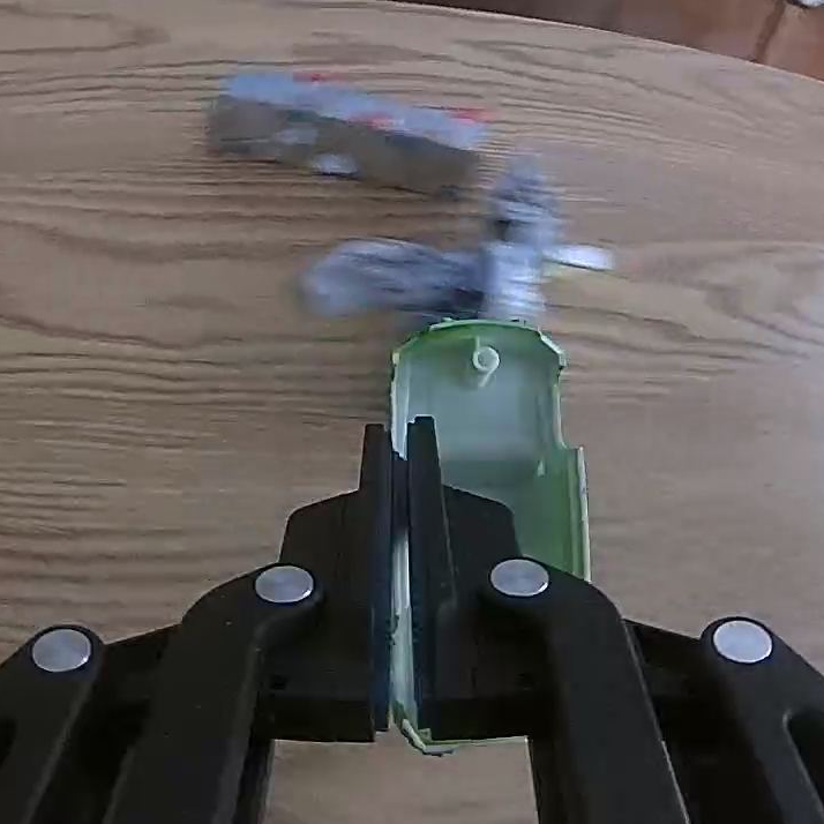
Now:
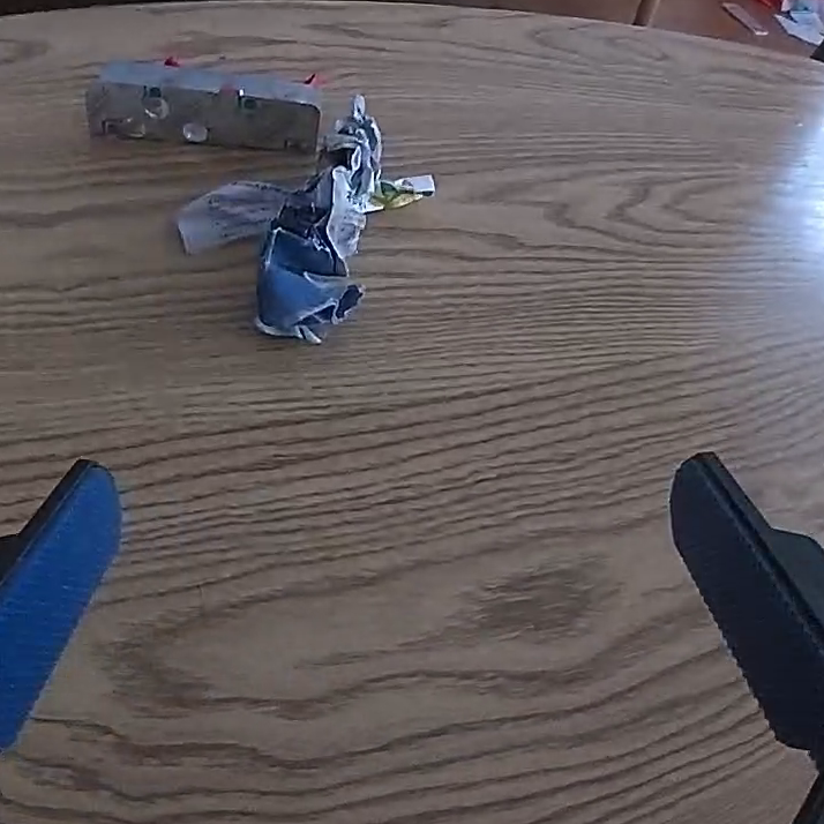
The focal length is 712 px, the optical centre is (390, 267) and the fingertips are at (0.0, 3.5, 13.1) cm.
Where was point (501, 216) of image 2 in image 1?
[663, 298]
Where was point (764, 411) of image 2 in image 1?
out of view
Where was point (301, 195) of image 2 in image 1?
[465, 271]
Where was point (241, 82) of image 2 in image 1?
[393, 112]
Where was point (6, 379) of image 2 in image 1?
[100, 452]
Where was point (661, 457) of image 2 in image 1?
[804, 592]
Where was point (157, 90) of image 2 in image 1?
[300, 114]
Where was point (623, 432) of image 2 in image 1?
[772, 563]
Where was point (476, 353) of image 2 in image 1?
[628, 464]
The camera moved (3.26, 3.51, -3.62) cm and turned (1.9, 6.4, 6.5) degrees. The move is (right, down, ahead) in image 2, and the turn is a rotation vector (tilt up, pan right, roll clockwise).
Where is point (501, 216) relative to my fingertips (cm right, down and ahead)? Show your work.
Match in image 1: (663, 298)
Lens distortion: too large to triangulate
Depth ≈ 33.3 cm
Right of the camera = (x − centre x) × depth ÷ focal length = (501 − 390) × 33.3 ÷ 712 = 5.2 cm
Down from the camera = (y − centre y) × depth ÷ focal length = (216 − 267) × 33.3 ÷ 712 = -2.4 cm
Offset = (right, down, depth) − fingertips = (5.2, -2.4, 33.3) − (0.0, 3.5, 13.1) = (5.2, -5.9, 20.2) cm
Is that point where the fingertips would close? no
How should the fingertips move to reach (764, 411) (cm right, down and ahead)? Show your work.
Match in image 1: out of view, so can't triangulate
Depth ≈ 27.9 cm
Right of the camera ≈ 16.6 cm
Down from the camera ≈ 6.4 cm
Offset = (right, down, depth) − fingertips = (16.6, 6.4, 27.9) − (0.0, 3.5, 13.1) = (16.6, 2.9, 14.8) cm
Is that point where the fingertips would close? no
